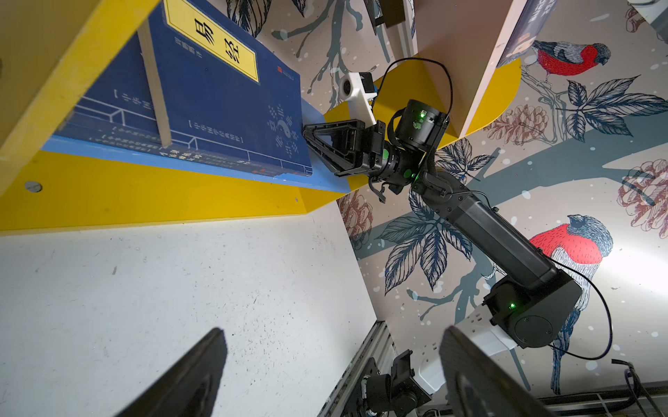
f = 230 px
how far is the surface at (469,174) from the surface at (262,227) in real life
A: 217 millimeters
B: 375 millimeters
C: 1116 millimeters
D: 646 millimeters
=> D
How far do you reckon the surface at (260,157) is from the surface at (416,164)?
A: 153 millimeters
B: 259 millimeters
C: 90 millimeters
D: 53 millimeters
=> B
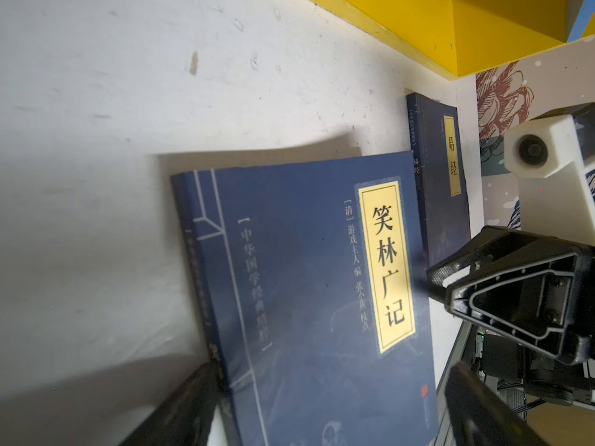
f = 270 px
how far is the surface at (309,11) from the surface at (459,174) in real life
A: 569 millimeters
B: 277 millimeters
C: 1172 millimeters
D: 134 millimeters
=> B
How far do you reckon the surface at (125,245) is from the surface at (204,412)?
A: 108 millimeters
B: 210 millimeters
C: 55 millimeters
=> C
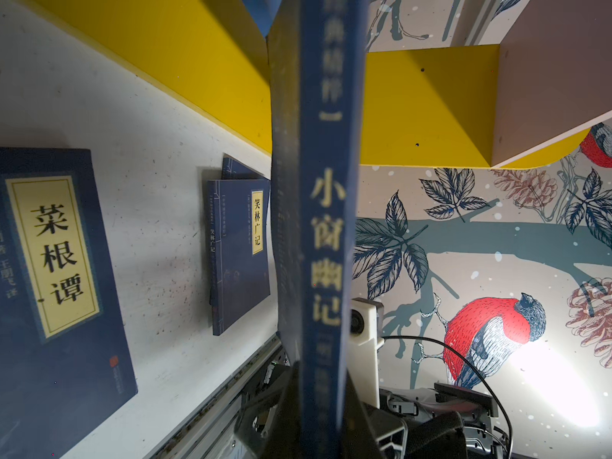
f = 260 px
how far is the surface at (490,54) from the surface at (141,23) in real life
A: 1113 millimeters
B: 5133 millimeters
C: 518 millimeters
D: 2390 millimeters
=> C
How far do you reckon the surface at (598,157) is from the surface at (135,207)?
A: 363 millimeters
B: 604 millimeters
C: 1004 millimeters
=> C
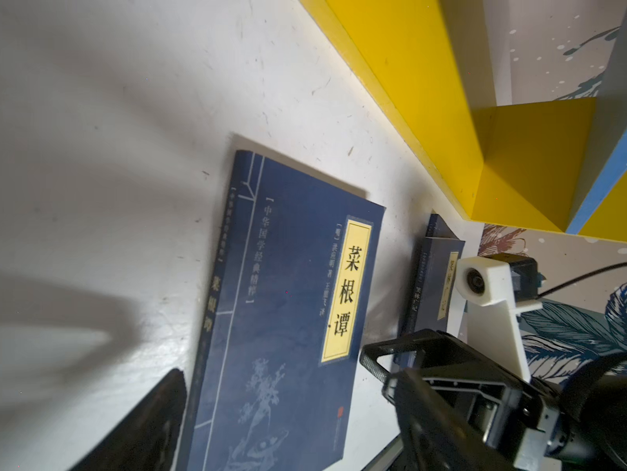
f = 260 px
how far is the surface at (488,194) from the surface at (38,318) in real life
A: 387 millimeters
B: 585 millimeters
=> B
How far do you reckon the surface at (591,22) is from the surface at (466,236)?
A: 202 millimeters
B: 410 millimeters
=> B
